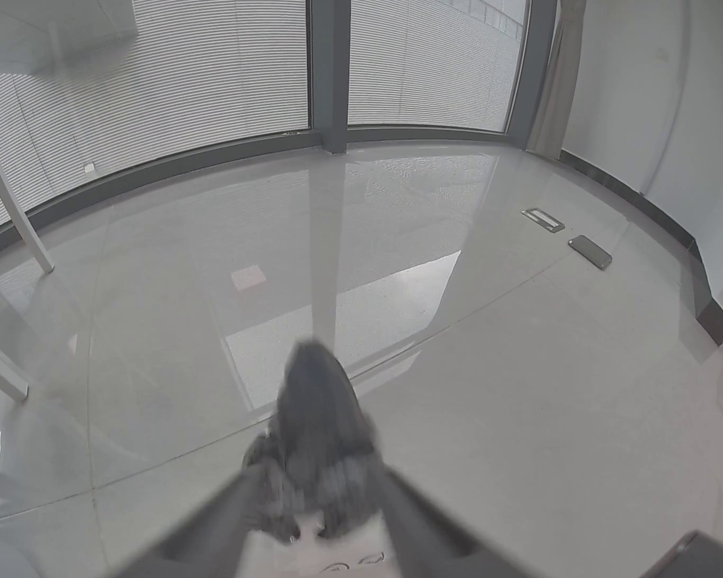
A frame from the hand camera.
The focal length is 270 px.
**Please tell me the depth of the surface at (363, 99) as seen from the camera. Reply in plain English.**
About 1.073 metres from the camera.

**Estimate the distance from the camera to the surface at (126, 119). Reply in plain English.**
0.615 metres from the camera.

**closest to cam between the surface at (322, 104) and the surface at (256, 360)? Reply in plain English.**
Should be the surface at (256, 360).

**What's the depth of the surface at (239, 102) in this frame? Reply in plain English.**
I'd estimate 0.824 metres.

**Is the camera more than 0.8 metres away from the surface at (84, 276)? Answer yes or no.**
no

**What's the 3D distance the surface at (256, 360) to the surface at (239, 102)? Reply in plain English.**
approx 0.964 metres

**Distance of the surface at (436, 173) from the lens? Reply in plain English.**
It's 0.922 metres away.

